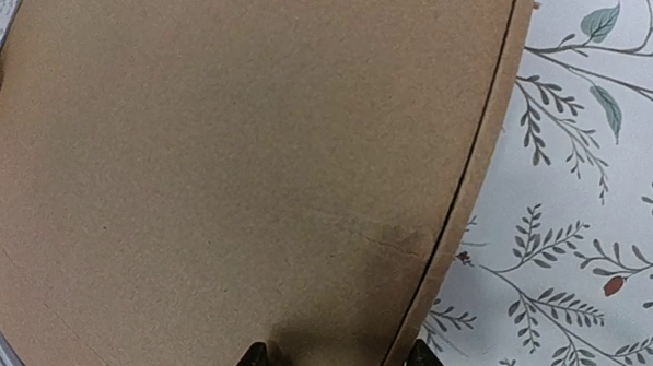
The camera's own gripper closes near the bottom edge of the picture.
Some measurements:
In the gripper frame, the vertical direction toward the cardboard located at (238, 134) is up.
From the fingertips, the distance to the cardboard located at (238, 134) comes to 68 mm.
